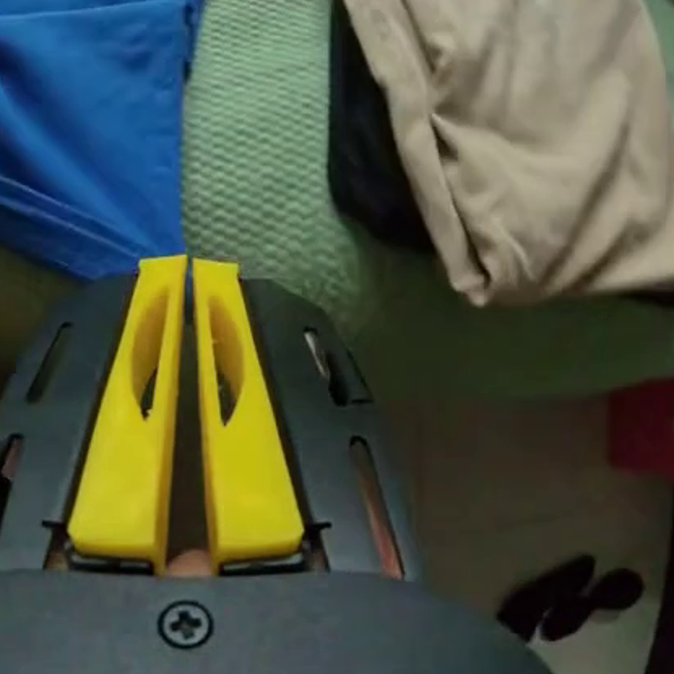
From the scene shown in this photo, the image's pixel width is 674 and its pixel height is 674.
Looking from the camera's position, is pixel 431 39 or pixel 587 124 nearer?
pixel 431 39

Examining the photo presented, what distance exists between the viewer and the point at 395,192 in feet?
0.702

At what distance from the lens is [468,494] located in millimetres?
762

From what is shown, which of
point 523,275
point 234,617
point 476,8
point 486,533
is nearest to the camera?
point 234,617

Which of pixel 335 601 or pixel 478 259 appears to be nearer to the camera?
pixel 335 601

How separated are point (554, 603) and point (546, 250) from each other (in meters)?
0.882

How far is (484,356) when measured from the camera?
10.97 inches

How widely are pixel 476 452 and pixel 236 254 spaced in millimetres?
663

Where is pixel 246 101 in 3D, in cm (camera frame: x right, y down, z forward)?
(-4.6, -13.3, 23.1)

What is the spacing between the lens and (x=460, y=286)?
0.179 metres

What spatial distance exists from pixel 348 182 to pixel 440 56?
79 mm

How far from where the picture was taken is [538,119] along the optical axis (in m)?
0.222

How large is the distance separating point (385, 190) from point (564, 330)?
0.158 metres

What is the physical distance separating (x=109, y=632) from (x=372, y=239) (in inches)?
8.60

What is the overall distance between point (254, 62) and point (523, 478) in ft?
2.607

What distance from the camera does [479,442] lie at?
30.42 inches

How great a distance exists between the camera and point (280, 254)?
230mm

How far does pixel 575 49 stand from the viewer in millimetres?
251

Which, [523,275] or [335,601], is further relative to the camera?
[523,275]

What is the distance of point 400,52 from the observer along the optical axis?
205 mm

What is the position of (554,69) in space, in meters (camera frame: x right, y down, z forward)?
(0.142, -0.151, 0.237)

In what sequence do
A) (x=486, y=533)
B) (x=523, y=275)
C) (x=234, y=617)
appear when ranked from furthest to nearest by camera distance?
(x=486, y=533), (x=523, y=275), (x=234, y=617)

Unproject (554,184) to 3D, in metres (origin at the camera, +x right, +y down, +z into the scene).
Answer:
(0.108, -0.068, 0.205)
